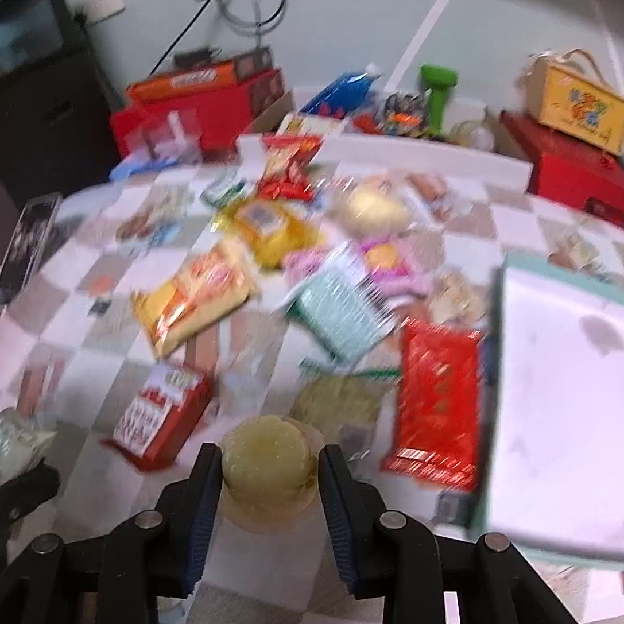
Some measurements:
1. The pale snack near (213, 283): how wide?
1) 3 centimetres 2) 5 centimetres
2
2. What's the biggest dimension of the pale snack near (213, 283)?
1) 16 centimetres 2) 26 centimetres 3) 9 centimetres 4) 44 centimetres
3
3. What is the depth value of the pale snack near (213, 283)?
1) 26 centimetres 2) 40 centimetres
1
